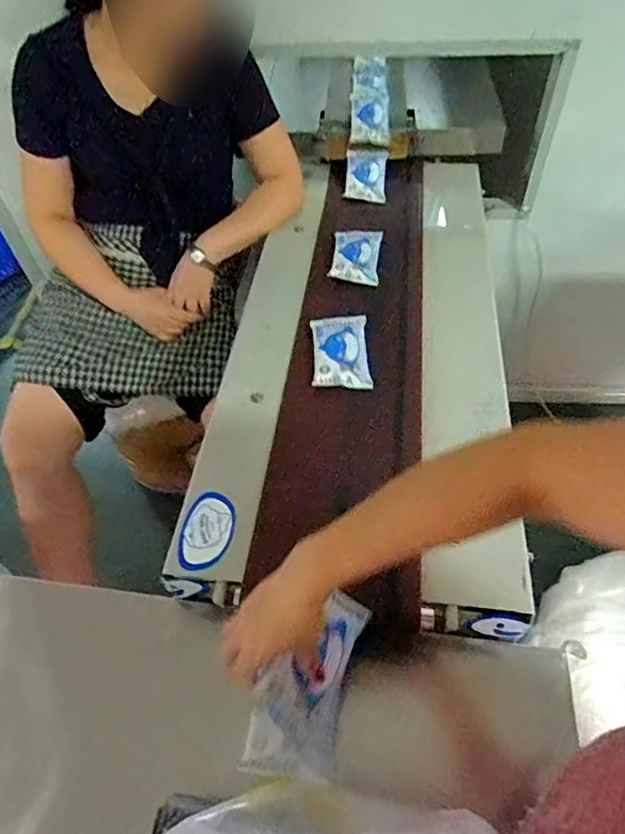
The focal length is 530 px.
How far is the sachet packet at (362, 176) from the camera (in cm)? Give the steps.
Edges: (367, 149), (367, 202)
Real size: about 10.5 cm
Size in pixels = 202 - 149 = 53 px
Depth = focal length * real size / size in pixels = 530 * 10.5 / 53 = 105.0 cm
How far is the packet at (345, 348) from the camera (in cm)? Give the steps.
Edges: (344, 316), (344, 389)
Real size: about 10.8 cm
Size in pixels = 389 - 316 = 73 px
Depth = focal length * real size / size in pixels = 530 * 10.8 / 73 = 78.4 cm
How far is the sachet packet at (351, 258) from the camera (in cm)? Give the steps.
Edges: (355, 230), (355, 284)
Real size: about 9.3 cm
Size in pixels = 284 - 230 = 54 px
Depth = focal length * real size / size in pixels = 530 * 9.3 / 54 = 91.3 cm
